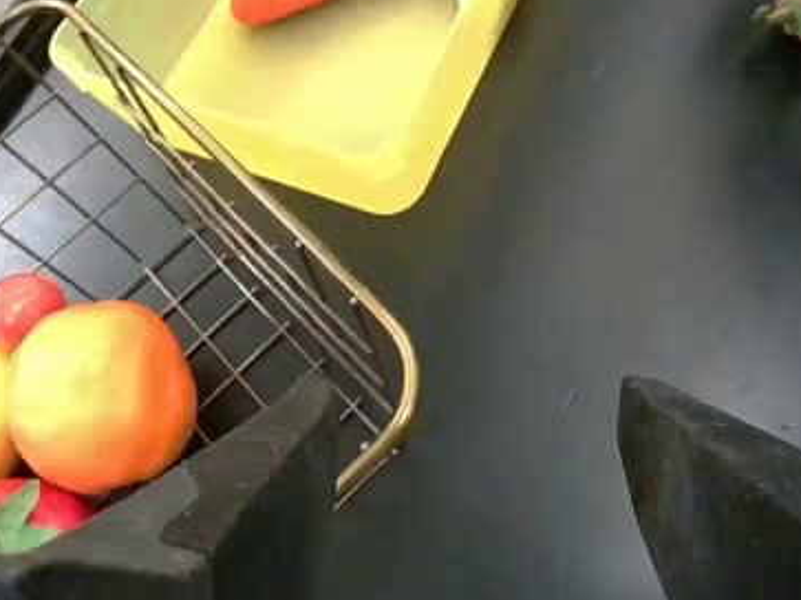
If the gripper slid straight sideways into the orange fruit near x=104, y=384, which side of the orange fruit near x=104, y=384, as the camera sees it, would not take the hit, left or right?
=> Left.
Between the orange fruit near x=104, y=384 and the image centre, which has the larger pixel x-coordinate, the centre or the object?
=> The centre.
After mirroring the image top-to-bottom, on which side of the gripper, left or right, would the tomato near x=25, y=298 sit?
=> Left.
